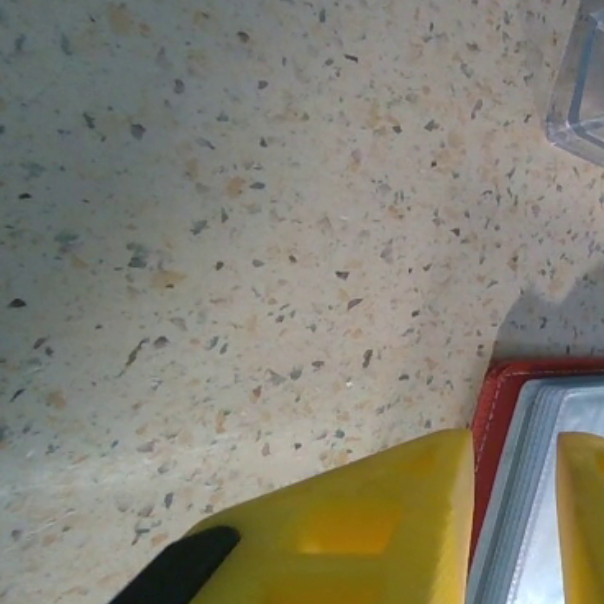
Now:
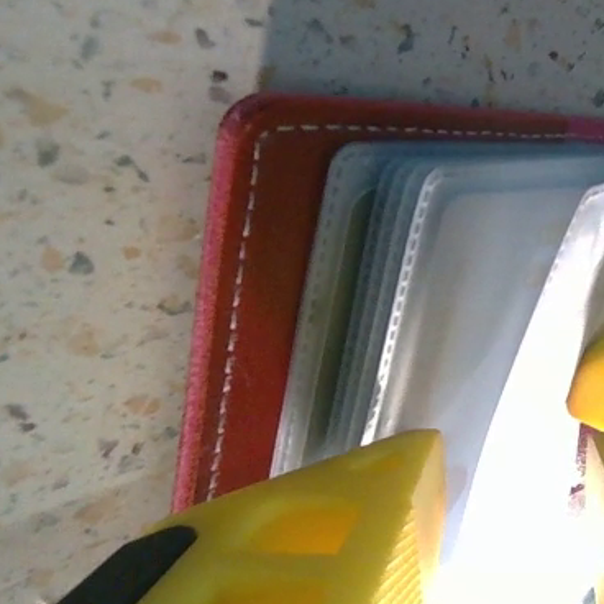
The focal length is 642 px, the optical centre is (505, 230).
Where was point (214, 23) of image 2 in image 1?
[482, 327]
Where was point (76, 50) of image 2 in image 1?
[445, 342]
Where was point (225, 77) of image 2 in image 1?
[482, 346]
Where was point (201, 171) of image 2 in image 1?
[469, 384]
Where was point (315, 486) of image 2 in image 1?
on the gripper
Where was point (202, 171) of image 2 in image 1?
[469, 384]
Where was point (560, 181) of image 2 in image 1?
out of view
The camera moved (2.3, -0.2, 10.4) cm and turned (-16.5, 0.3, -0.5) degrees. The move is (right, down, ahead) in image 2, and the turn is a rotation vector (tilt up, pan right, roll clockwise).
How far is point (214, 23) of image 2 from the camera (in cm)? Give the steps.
Match in image 1: (482, 327)
Lens distortion: small
Without the rotation = (482, 327) rotated by (16.5, -0.3, 0.5) degrees = (479, 141)
Parallax in x = 479 - 214 = 265 px
Pixels from centre = 479 - 505 = -26 px
Depth = (focal length × move right - pixels from centre × move ahead) / parallax = (642 × 2.3 - (-26) × 10.4) / 265 = (1476.6 - (-270.4)) / 265 = 1747 / 265 = 6.6 cm
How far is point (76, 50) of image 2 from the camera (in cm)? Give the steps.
Match in image 1: (445, 342)
Lens distortion: too large to triangulate
Depth ≈ 5.7 cm
